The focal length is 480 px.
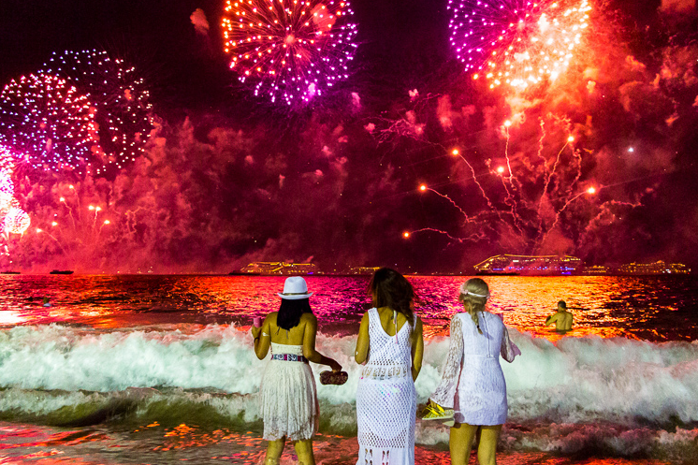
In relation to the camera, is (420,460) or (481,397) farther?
(420,460)

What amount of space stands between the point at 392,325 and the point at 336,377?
0.76 m

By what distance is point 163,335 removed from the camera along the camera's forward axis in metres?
12.6

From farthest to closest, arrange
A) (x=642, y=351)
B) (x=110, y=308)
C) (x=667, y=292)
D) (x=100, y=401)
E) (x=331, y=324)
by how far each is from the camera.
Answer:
(x=667, y=292), (x=110, y=308), (x=331, y=324), (x=642, y=351), (x=100, y=401)

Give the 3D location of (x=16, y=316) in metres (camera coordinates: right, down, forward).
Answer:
(-20.57, 5.25, 29.79)

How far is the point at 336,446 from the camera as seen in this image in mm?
6865

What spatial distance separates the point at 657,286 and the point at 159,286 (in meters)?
82.0

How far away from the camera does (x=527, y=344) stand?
1038cm

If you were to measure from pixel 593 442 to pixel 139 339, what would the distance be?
9825 millimetres

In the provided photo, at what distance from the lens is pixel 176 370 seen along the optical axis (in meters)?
11.0

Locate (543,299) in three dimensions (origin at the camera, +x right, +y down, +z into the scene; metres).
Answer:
(20.87, 7.32, 51.73)

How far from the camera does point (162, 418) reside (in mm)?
8285

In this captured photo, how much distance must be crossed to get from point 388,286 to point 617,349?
10204mm

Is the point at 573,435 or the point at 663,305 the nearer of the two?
the point at 573,435

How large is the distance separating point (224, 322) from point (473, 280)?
21.5 meters

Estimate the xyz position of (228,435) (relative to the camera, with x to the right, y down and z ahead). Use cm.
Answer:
(-186, 315, 741)

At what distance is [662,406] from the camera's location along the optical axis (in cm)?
852

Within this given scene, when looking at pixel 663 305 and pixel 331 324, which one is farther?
pixel 663 305

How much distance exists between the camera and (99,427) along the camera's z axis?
778 centimetres

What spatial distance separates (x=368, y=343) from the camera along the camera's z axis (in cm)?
419

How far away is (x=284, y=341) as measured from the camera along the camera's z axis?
450cm

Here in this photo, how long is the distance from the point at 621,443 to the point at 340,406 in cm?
441

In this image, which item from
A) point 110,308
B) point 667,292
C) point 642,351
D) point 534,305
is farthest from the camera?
point 667,292
